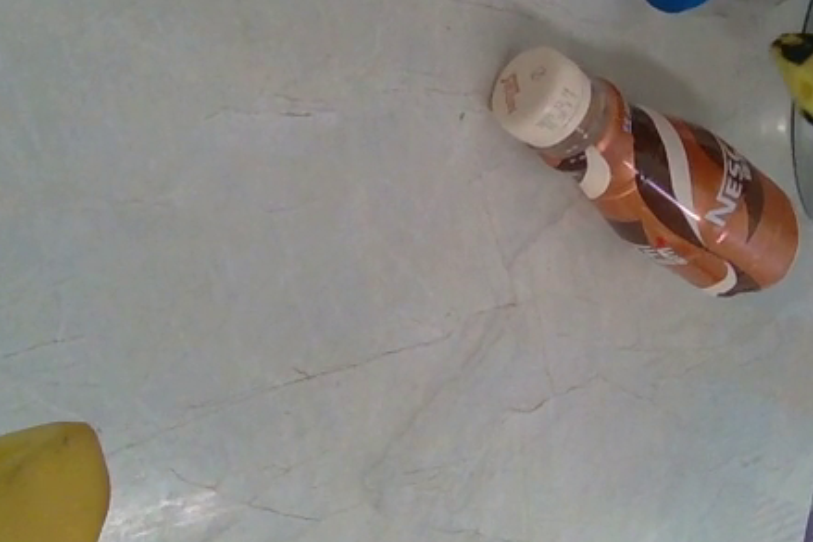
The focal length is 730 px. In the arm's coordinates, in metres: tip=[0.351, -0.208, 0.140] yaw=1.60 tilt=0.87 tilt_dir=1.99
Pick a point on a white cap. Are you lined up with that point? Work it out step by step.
White cap: pixel (539, 102)
Spot straight below the gripper: (93, 285)
Gap right in the picture ≈ 0.136 m
Gap up in the picture ≈ 0.039 m
Picture right, in the arm's axes = (cos(yaw), sin(yaw)) = (cos(1.60), sin(1.60)) = (-0.029, 1.000)
Picture up, in the arm's axes = (-sin(yaw), cos(yaw)) = (-1.000, -0.029)
Move = gap right × picture right + gap up × picture up = 0.136 × (-0.029, 1.000) + 0.039 × (-1.000, -0.029) = (-0.043, 0.135) m
New position = tip + move = (0.351, -0.208) + (-0.043, 0.135) = (0.308, -0.073) m
Length of the move = √((-0.043)² + 0.135²) = 0.142 m
Lined up (within 0.02 m)? 0.142 ≥ 0.02, so no
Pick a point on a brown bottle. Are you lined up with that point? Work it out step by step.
Brown bottle: pixel (667, 184)
Spot straight below the gripper: (93, 285)
Gap right in the picture ≈ 0.186 m
Gap up in the picture ≈ 0.007 m
Picture right, in the arm's axes = (cos(yaw), sin(yaw)) = (cos(1.60), sin(1.60)) = (-0.029, 1.000)
Picture up, in the arm's axes = (-sin(yaw), cos(yaw)) = (-1.000, -0.029)
Move = gap right × picture right + gap up × picture up = 0.186 × (-0.029, 1.000) + 0.007 × (-1.000, -0.029) = (-0.012, 0.186) m
New position = tip + move = (0.351, -0.208) + (-0.012, 0.186) = (0.339, -0.022) m
Length of the move = √((-0.012)² + 0.186²) = 0.186 m
Lined up (within 0.02 m)? 0.186 ≥ 0.02, so no
